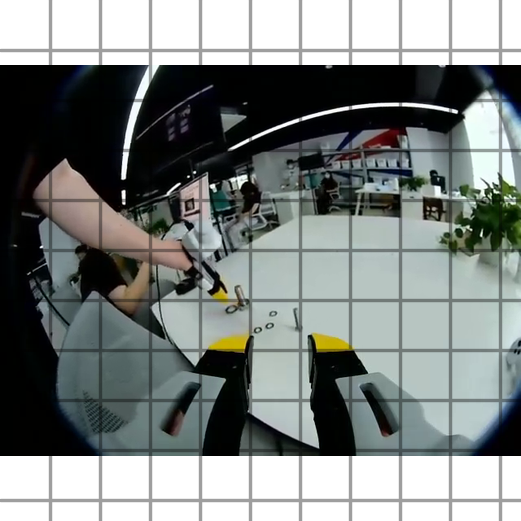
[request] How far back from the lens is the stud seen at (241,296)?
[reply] 16.7 inches
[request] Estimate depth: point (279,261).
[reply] 26.3 inches
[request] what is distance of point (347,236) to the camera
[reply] 30.0 inches
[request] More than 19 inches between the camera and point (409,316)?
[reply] no
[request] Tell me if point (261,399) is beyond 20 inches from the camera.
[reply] no
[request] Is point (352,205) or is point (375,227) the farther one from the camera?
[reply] point (352,205)
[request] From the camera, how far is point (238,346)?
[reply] 3.3 inches
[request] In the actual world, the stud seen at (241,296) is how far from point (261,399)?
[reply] 10.3 inches
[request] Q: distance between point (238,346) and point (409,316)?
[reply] 14.8 inches
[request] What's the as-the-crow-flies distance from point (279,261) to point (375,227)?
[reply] 22.6 inches
